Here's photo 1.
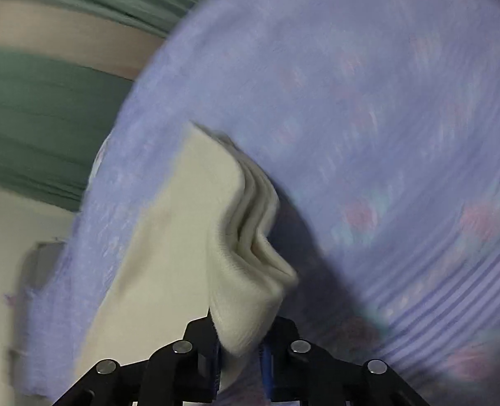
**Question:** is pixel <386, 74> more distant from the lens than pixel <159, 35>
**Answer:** No.

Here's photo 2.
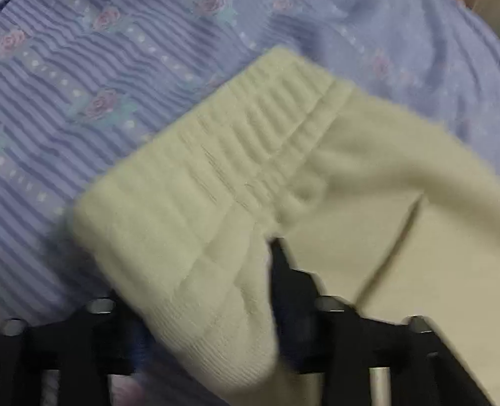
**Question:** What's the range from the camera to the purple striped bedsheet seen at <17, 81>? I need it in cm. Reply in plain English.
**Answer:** In this image, the depth of the purple striped bedsheet seen at <17, 81> is roughly 11.8 centimetres.

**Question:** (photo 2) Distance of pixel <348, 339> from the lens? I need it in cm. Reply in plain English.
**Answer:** Pixel <348, 339> sits 6.9 centimetres from the camera.

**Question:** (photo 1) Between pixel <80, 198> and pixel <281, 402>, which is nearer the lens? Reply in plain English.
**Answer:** Comparing pixel <281, 402> with pixel <80, 198>, the nearer to the camera is pixel <281, 402>.

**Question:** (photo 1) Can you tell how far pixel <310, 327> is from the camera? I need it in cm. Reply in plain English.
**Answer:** From where the picture was taken, pixel <310, 327> is about 11.6 centimetres away.

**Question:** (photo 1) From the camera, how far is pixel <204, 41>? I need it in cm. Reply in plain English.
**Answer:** The estimated depth of pixel <204, 41> from the camera is 43.7 centimetres.

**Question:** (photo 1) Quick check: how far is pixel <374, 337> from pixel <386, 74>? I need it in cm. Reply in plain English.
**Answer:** As the crow flies, pixel <374, 337> to pixel <386, 74> is 15.3 centimetres.

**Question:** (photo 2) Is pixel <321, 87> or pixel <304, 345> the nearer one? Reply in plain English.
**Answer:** In the depth comparison of pixel <321, 87> and pixel <304, 345>, the closer one is pixel <304, 345>.

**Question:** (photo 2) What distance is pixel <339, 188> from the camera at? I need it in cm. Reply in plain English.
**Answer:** The image puts pixel <339, 188> at a depth of 12.1 centimetres.

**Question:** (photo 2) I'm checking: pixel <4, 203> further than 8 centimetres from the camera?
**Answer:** Yes.

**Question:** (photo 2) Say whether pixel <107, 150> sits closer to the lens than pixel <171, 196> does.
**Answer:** No.

